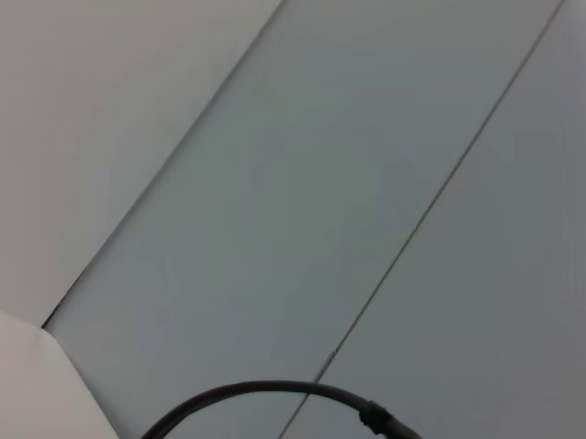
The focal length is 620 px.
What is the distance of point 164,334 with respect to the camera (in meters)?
0.692

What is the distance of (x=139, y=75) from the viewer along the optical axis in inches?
30.29

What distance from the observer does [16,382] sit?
61.5cm

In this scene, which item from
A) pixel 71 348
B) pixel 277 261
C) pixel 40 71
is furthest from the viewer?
pixel 71 348

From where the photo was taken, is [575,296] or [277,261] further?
[277,261]

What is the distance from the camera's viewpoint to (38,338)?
2.534ft

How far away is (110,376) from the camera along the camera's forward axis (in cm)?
71.3

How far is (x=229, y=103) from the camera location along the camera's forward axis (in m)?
0.806

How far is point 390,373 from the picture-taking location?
50.8cm

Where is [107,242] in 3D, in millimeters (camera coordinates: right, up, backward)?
(-249, -31, -830)

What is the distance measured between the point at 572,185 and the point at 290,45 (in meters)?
0.415

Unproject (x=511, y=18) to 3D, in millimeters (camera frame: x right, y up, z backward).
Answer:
(208, 191, -592)

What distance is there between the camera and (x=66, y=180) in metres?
0.767

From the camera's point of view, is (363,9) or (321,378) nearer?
(321,378)

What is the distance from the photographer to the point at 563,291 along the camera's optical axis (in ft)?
1.483

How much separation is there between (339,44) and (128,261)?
37.6cm

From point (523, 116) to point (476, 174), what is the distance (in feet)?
0.209

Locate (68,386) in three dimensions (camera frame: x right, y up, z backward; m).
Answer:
(-0.248, -0.185, -0.690)

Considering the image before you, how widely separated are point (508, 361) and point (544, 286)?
62 millimetres

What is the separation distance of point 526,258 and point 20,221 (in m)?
0.579

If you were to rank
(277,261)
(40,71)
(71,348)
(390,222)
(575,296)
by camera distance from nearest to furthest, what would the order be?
(575,296) < (390,222) < (277,261) < (40,71) < (71,348)

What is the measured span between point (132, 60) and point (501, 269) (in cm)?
50.7

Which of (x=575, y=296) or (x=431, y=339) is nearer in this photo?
(x=575, y=296)
